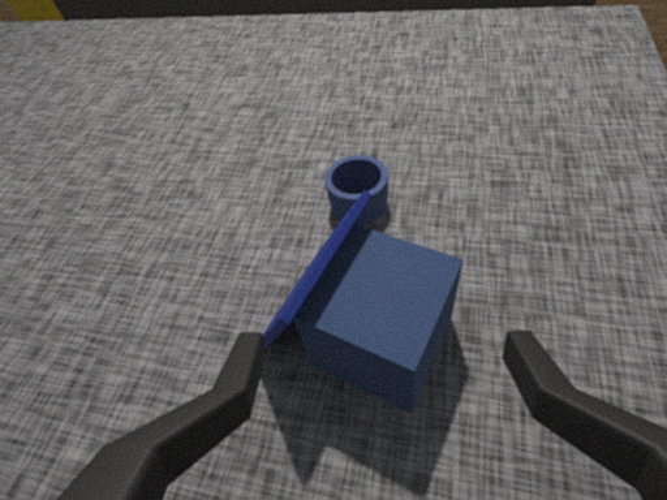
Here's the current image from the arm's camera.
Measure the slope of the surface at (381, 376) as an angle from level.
about 90°
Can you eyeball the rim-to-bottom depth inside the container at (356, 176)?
about 0.022 m
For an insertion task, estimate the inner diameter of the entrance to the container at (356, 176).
about 0.029 m
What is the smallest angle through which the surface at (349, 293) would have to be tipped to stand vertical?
about 90°
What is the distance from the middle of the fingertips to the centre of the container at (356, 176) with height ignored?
about 0.130 m
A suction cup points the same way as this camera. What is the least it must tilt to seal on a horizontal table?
about 38°
